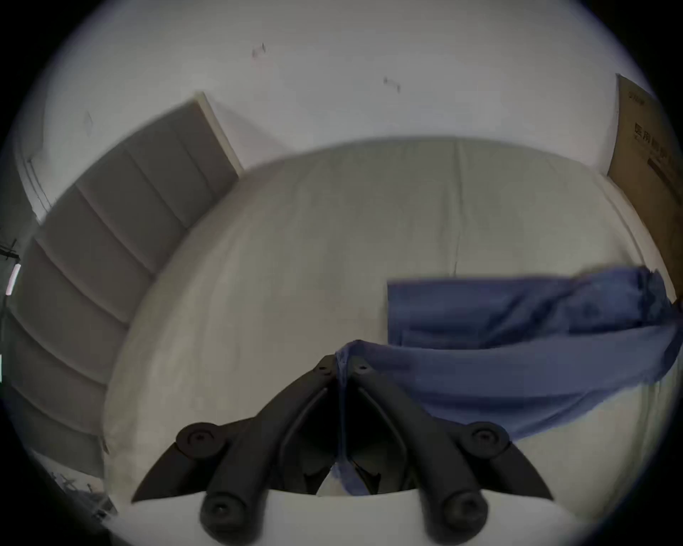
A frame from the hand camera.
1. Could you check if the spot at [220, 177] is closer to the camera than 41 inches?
Yes.
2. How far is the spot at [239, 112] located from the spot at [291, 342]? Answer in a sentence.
The spot at [239, 112] and the spot at [291, 342] sit about 29.1 inches from each other.
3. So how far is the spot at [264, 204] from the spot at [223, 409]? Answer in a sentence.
From the spot at [264, 204] to the spot at [223, 409] it is 12.1 inches.
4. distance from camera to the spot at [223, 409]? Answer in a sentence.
The spot at [223, 409] sits 5.3 inches from the camera.
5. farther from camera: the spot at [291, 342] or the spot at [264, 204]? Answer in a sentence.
Depth comparison of the spot at [291, 342] and the spot at [264, 204]: the farther is the spot at [264, 204].
